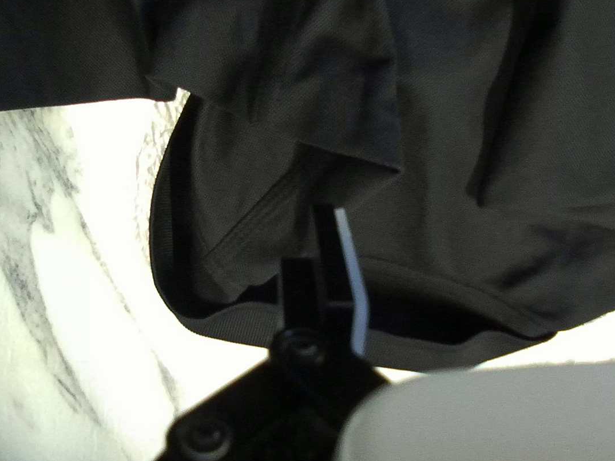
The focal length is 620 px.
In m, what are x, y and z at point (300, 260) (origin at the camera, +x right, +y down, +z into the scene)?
(-0.002, 0.007, 0.135)

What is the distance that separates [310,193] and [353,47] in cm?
5.5

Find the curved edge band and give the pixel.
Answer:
(220,320)

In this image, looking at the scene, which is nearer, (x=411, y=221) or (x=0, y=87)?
(x=0, y=87)

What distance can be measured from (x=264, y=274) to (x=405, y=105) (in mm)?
87

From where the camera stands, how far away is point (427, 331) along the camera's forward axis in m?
0.29

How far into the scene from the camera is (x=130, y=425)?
332mm

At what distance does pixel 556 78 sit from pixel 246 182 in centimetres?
12.3

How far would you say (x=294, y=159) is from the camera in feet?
0.78

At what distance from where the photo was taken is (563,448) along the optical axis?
0.07 m

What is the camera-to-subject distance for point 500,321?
29.1cm

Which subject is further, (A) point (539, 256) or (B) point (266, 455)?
(A) point (539, 256)

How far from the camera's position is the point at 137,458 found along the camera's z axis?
34.4 cm

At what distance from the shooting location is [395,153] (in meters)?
0.20

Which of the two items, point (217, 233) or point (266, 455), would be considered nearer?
point (266, 455)

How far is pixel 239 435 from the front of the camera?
0.09 metres

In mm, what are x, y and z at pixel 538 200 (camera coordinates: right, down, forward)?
(92, -12, 257)
